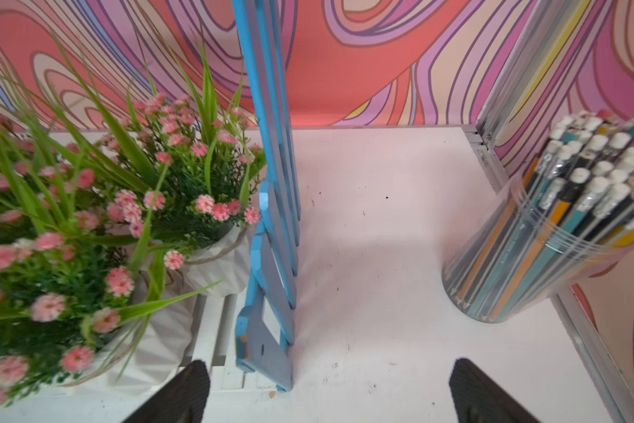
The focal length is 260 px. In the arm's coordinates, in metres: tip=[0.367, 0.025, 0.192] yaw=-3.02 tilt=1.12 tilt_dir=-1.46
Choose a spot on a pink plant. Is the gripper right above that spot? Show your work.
Pink plant: at (49, 304)
Spot straight below the gripper: (327, 412)
Gap right in the image ≈ -0.132 m
Gap up in the image ≈ 0.026 m
Image right, in the arm's axes = (cos(yaw), sin(yaw)) = (cos(-3.02), sin(-3.02)) = (-0.993, -0.121)
Image up, in the arm's axes = (-sin(yaw), cos(yaw)) = (0.121, -0.993)
Move = gap right × image right + gap up × image up = -0.132 × (-0.993, -0.121) + 0.026 × (0.121, -0.993) = (0.134, -0.010) m
New position = tip + move = (0.367, 0.025) + (0.134, -0.010) = (0.501, 0.015) m
Length of the move = √(0.134² + (-0.010)²) = 0.134 m
Lined up (within 0.02 m)? 0.134 ≥ 0.02, so no
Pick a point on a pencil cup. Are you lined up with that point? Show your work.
Pencil cup: at (523, 257)
Spot straight below the gripper: (327, 412)
Gap right in the image ≈ 0.150 m
Gap up in the image ≈ 0.087 m
Image right, in the arm's axes = (cos(yaw), sin(yaw)) = (cos(-3.02), sin(-3.02)) = (-0.993, -0.121)
Image up, in the arm's axes = (-sin(yaw), cos(yaw)) = (0.121, -0.993)
Move = gap right × image right + gap up × image up = 0.150 × (-0.993, -0.121) + 0.087 × (0.121, -0.993) = (-0.138, -0.105) m
New position = tip + move = (0.367, 0.025) + (-0.138, -0.105) = (0.229, -0.080) m
Length of the move = √((-0.138)² + (-0.105)²) = 0.173 m
Lined up (within 0.02 m)? 0.173 ≥ 0.02, so no
